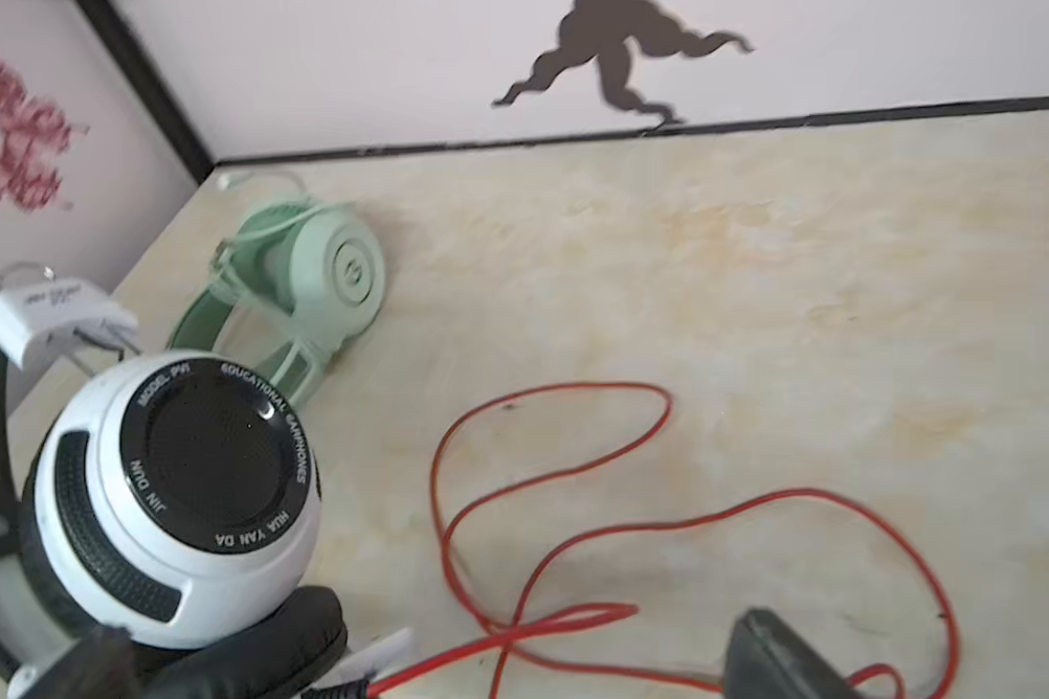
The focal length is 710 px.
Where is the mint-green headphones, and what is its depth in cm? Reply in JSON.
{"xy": [321, 275], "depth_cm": 55.9}
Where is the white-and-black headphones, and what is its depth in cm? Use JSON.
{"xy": [180, 492], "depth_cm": 21.8}
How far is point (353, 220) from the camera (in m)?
0.59
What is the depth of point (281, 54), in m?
0.83
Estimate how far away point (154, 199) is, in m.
0.95
